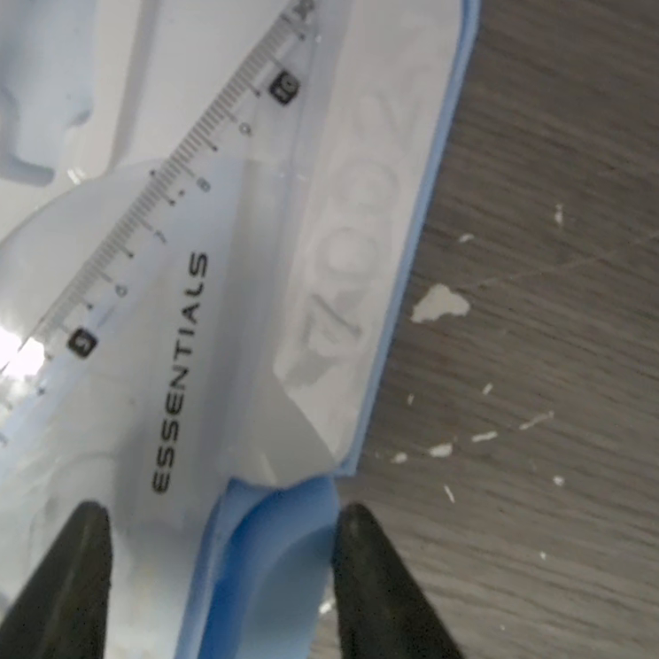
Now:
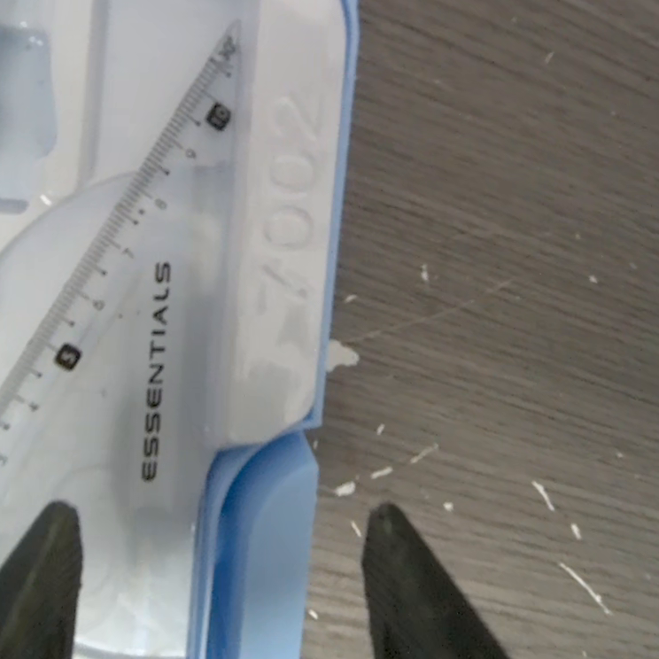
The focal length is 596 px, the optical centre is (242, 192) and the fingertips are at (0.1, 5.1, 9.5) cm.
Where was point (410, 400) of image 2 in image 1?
[525, 360]
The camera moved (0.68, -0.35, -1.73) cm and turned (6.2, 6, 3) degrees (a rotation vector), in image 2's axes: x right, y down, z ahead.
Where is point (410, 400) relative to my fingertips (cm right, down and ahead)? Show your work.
Same point in image 1: (525, 360)
Lens distortion: small
With the camera's turn undone = (525, 360) rotated by (-6.2, -6, -3) degrees = (470, 409)
Disparity in x = 470 - 410 = 60 px
Pixels from centre = 470 - 242 = 228 px
Depth = (focal length · move right - pixels from centre · move ahead) / disparity = (596 · 0.68 - 228 · (-1.73)) / 60 = (405.28 - (-394.44)) / 60 = 799.72 / 60 = 13.3 cm
Right of the camera ≈ 3.8 cm
Down from the camera ≈ 4.3 cm
From the fingertips = (right, down, depth) - fingertips = (3.8, 4.3, 13.3) - (0.1, 5.1, 9.5) = (3.7, -0.8, 3.8) cm
Would the fingertips close on that exact spot? no
